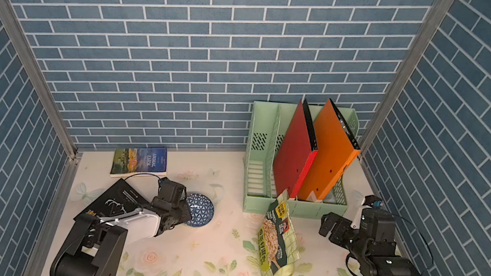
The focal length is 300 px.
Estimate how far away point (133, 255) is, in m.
0.941
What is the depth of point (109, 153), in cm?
123.7
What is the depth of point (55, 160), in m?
1.148
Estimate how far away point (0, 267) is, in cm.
83.1
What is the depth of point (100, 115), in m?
1.137
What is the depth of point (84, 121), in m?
1.160
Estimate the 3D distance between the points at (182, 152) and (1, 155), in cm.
62.0
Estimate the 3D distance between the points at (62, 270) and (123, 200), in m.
0.535
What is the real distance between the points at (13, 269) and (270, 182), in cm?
86.7
